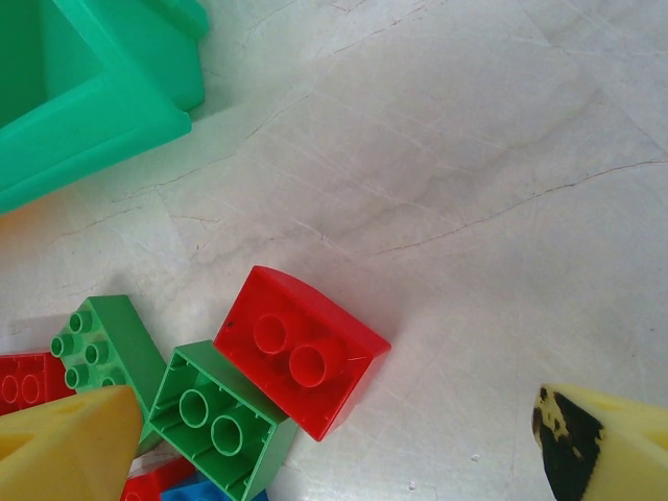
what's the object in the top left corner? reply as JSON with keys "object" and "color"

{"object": "plastic bin", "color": "green"}

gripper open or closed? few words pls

open

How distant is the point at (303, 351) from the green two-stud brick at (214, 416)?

1.7 inches

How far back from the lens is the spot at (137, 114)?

5.5 inches

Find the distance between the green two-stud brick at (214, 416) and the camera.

5.5 inches

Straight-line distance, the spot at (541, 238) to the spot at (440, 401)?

2.3 inches

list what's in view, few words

toy bricks, green plastic bin, yellow gripper fingers, marbled surface

